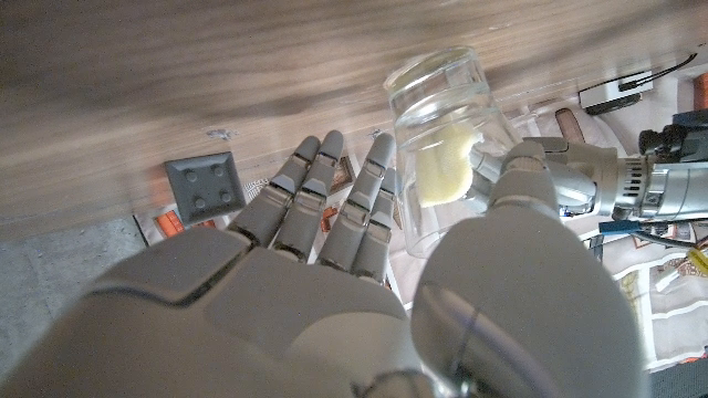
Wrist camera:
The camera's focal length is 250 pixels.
1. How far apart, point to point, are the spot at (570, 200) and the spot at (527, 34)? Report lengths in cm. Answer in JSON.
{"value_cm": 13.1}
2. Find which of the spot at (367, 203) and the spot at (224, 167) lies farther from the camera. Answer in JSON.
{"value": "spot at (224, 167)"}
3. Next, the distance between the spot at (367, 203) and the spot at (132, 67). Report lengths in cm. Answer in JSON.
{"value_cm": 10.3}
4. Relative to the camera, is the spot at (570, 200) nearer than the spot at (83, 160)? Answer in JSON.
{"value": false}
